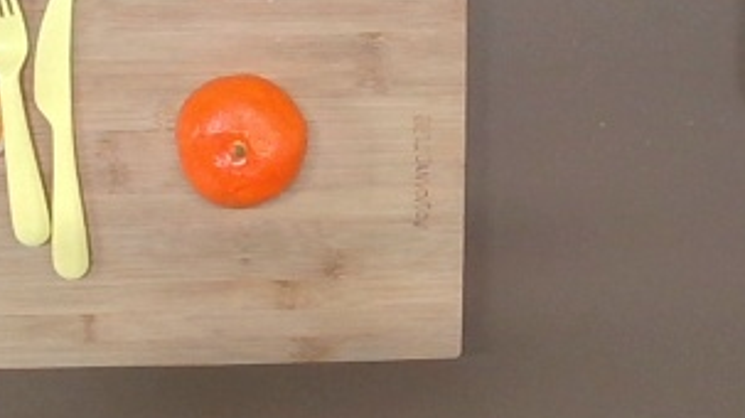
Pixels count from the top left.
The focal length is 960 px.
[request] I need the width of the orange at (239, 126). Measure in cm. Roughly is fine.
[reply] 7 cm
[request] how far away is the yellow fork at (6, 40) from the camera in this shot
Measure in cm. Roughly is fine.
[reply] 55 cm
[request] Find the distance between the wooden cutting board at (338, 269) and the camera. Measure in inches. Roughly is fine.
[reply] 23 in
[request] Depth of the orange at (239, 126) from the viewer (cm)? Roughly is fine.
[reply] 52 cm
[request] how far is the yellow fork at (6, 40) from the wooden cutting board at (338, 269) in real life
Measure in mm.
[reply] 238 mm
